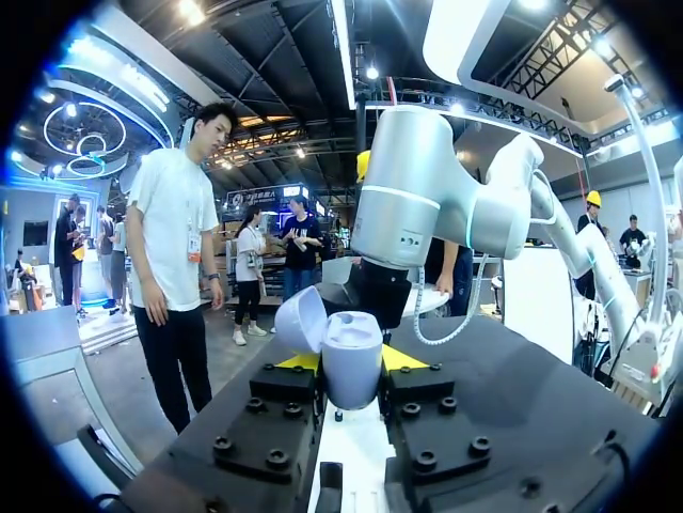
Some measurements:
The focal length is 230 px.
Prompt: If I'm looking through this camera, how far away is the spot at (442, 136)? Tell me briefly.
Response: 207 mm from the camera.

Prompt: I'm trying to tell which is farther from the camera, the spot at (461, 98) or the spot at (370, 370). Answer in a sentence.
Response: That would be the spot at (461, 98).

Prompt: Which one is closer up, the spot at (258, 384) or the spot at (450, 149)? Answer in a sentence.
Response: I'd say the spot at (258, 384).

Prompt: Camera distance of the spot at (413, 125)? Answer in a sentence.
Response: Its depth is about 205 mm.

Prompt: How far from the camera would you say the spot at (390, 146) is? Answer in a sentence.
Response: The spot at (390, 146) sits about 220 mm away.

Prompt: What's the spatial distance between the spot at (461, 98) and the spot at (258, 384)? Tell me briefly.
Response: 4134 mm or so.

